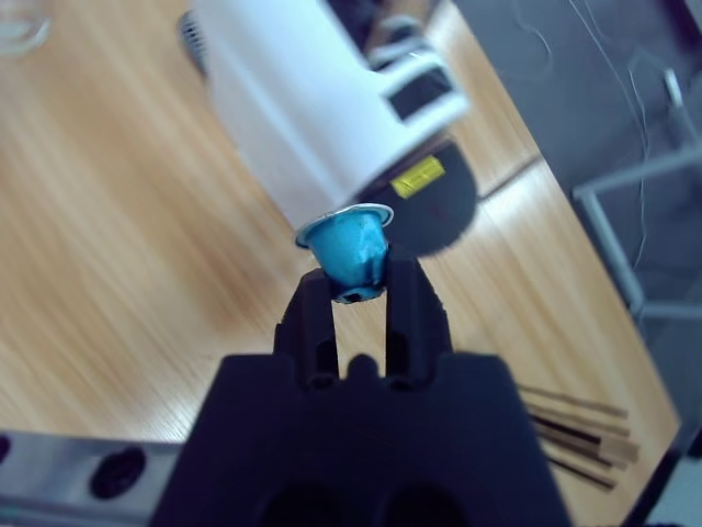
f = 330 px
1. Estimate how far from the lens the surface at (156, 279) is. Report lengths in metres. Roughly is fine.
0.32 metres
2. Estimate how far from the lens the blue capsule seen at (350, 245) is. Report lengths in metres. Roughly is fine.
0.11 metres
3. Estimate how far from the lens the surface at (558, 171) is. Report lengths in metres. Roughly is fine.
1.62 metres
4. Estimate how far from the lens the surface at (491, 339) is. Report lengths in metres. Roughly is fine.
0.47 metres
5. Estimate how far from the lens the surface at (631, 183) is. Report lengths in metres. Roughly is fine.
1.84 metres
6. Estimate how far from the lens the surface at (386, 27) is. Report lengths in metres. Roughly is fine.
0.18 metres
